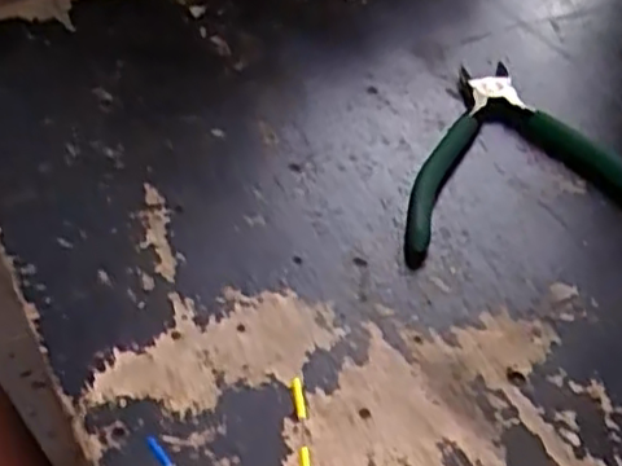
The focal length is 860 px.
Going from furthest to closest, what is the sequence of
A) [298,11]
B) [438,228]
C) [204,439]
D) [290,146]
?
[298,11] > [290,146] > [438,228] > [204,439]

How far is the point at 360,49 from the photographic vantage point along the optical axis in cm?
51.4

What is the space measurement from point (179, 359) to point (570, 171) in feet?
0.738

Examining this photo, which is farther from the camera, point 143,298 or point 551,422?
point 143,298

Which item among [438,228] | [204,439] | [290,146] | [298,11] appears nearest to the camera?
[204,439]

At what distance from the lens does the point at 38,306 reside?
1.244 ft

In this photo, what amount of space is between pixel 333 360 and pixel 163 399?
7.1cm

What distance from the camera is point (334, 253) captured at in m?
0.398

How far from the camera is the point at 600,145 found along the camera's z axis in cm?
45.8

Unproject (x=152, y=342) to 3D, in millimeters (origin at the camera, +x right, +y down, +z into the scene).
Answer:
(-67, 46, 363)

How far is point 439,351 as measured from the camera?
1.193 ft

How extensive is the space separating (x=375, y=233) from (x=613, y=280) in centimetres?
11.2

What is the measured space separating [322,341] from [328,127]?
0.141 m

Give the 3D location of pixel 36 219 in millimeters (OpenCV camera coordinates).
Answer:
(-132, -7, 416)

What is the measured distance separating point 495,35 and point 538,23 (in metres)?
0.033

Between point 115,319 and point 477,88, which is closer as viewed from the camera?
point 115,319

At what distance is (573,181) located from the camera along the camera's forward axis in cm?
43.8

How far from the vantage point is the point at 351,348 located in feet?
1.191

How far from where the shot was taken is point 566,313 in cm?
37.4

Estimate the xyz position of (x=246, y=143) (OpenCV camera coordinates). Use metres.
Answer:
(-0.034, -0.048, 0.457)

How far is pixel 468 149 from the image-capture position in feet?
1.485

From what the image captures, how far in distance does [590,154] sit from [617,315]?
109mm

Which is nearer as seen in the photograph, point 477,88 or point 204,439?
point 204,439
